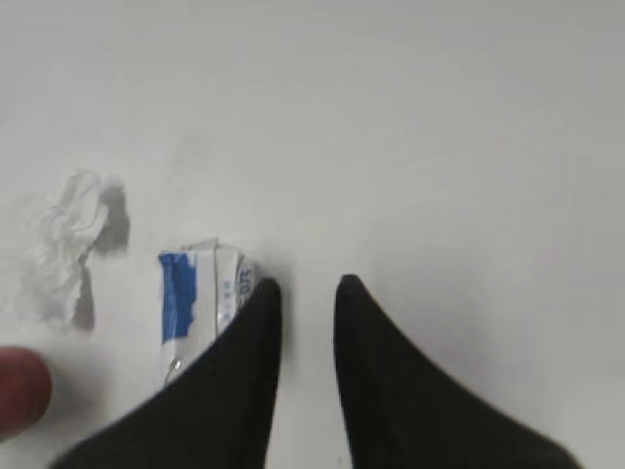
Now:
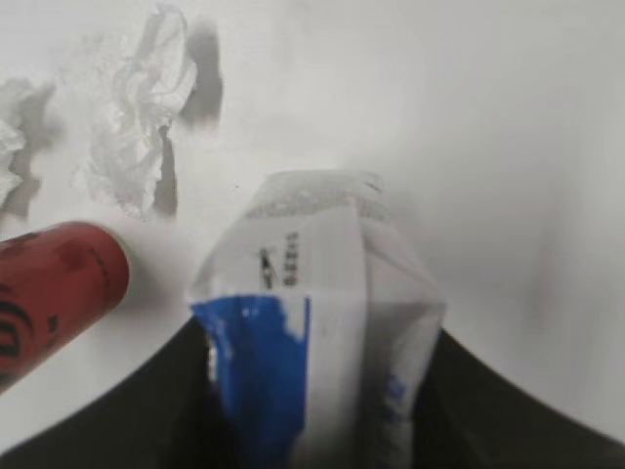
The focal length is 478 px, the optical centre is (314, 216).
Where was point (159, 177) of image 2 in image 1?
[79, 296]
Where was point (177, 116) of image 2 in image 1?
[93, 245]
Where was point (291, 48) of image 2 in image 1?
[180, 189]
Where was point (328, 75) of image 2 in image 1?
[210, 205]
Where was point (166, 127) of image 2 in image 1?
[84, 256]
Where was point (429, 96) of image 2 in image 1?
[284, 211]
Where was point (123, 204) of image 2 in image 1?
[48, 320]
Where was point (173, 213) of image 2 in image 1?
[92, 328]
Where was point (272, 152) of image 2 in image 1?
hidden
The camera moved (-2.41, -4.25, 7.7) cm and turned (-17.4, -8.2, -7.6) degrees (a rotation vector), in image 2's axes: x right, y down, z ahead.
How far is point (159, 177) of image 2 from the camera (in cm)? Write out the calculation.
In image 1: (79, 296)
Lens distortion: small
Corrected for the turn = (79, 296) rotated by (17.4, 8.2, 7.6) degrees = (160, 124)
Parallax in y = 124 − 177 = -53 px
Pixels from centre = 124 − 216 = -92 px
Depth = (focal length × move down − pixels from centre × move ahead) ÷ parallax = (478 × (-4.25) − (-92) × 7.7) ÷ (-53) = (-2031.5 − (-708.4)) ÷ (-53) = -1323.1 ÷ (-53) = 25.0 cm
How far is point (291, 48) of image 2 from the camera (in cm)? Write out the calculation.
In image 1: (180, 189)
Lens distortion: small
Corrected for the turn = (180, 189) rotated by (17.4, 8.2, 7.6) degrees = (260, 25)
Parallax in x = 260 − 291 = -31 px
Pixels from centre = 260 − 314 = -54 px
Depth = (focal length × move right − pixels from centre × move ahead) ÷ parallax = (478 × (-2.41) − (-54) × 7.7) ÷ (-31) = (-1151.98 − (-415.8)) ÷ (-31) = -736.18 ÷ (-31) = 23.7 cm
